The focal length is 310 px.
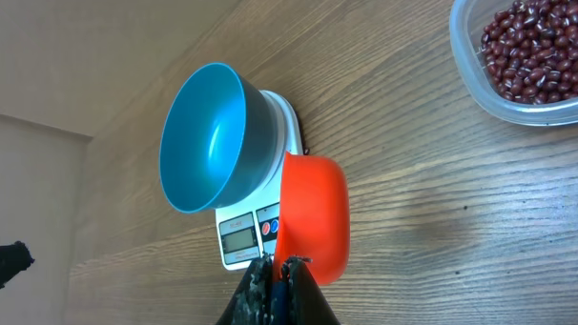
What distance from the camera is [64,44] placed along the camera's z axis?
23.14 inches

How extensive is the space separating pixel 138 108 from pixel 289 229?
74.3cm

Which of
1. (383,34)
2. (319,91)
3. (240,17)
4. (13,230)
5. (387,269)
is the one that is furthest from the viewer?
(13,230)

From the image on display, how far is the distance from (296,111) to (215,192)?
14.4 centimetres

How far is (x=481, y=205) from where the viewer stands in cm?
24.0

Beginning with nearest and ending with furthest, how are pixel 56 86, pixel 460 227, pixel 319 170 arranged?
pixel 319 170
pixel 460 227
pixel 56 86

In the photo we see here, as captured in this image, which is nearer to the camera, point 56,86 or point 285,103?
point 285,103

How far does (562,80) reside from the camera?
184 mm

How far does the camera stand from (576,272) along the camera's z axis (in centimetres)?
19.9

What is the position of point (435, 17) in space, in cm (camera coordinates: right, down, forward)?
(14.0, -13.8, 29.4)

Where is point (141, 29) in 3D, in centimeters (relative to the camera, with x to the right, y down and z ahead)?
(-27.5, -24.9, 57.3)

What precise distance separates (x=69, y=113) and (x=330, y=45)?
2.539 feet

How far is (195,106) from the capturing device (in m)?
0.398

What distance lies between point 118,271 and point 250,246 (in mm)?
435

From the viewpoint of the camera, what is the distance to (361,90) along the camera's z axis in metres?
0.333

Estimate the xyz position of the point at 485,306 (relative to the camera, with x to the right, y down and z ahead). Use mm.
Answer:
(144, 106, 226)

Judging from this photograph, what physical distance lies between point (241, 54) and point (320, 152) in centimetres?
24.6

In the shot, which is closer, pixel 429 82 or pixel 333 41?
pixel 429 82

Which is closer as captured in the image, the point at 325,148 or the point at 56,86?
the point at 325,148

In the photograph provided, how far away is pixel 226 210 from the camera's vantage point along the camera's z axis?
0.409 meters

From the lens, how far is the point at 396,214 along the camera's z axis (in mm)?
283

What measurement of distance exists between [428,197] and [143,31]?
1.890 ft

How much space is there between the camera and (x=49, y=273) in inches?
32.70
